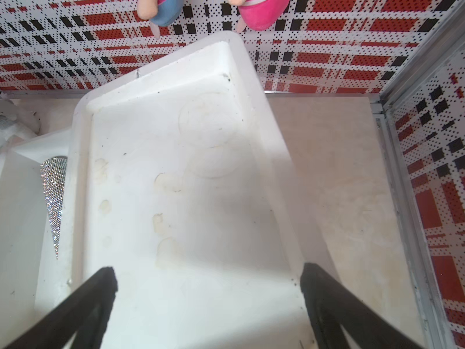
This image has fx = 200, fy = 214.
Report the distance the microphone located at [53, 193] lies ahead of the fingertips along the gripper's heading.
Answer: 6.4in ahead.
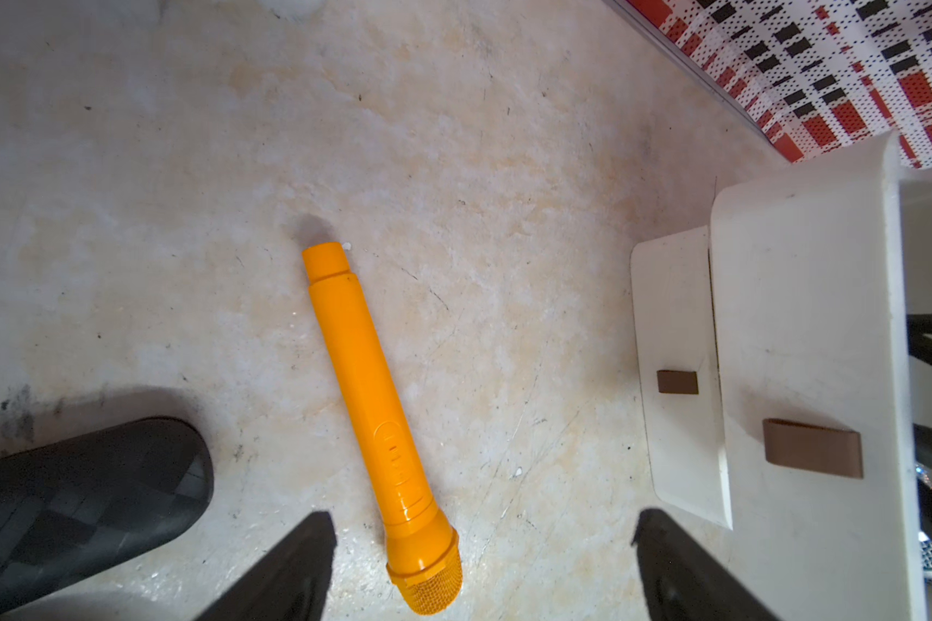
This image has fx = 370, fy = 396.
Report the distance the orange microphone located at [371, 407] lies ahead of the fingertips along the gripper's heading.
Answer: 4.7in ahead.
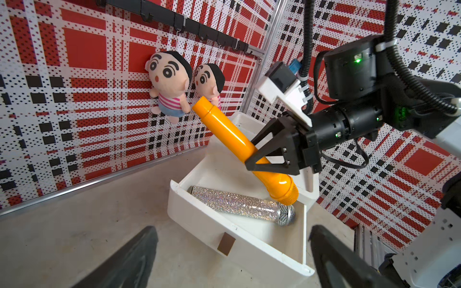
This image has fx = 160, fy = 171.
Report the distance the open white drawer located at [199, 219] lies ahead of the fingertips along the gripper's heading.
Answer: 5.1in ahead.
